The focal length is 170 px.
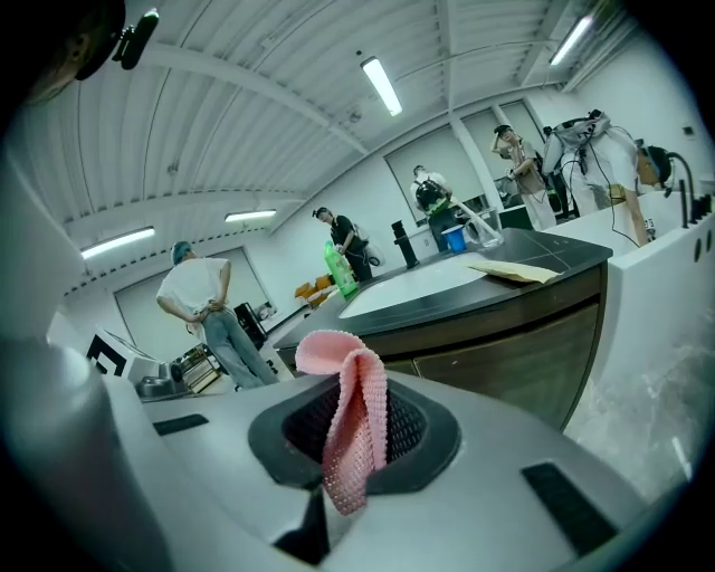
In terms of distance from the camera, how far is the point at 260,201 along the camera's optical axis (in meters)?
2.93

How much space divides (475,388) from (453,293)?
0.21 meters

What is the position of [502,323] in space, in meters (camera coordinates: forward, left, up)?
(0.216, -0.226, -0.058)

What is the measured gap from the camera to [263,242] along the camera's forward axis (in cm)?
463.3

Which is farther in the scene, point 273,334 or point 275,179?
point 273,334

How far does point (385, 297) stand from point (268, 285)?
16.066ft

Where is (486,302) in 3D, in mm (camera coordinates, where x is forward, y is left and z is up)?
(218, -192, -23)

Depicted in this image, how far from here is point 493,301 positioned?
0.696 ft

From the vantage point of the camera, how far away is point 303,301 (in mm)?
4907

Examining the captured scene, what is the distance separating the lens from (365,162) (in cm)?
330.3

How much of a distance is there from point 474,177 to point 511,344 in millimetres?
3926

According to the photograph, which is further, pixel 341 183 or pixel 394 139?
pixel 341 183

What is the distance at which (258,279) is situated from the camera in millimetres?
4423

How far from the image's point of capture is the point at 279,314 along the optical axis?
14.530 ft

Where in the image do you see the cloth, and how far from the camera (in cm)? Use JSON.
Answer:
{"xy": [355, 413], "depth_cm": 8.1}

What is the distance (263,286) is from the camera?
14.689ft

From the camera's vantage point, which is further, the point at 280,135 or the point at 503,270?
the point at 280,135

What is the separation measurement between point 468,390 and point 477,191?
12.829 feet
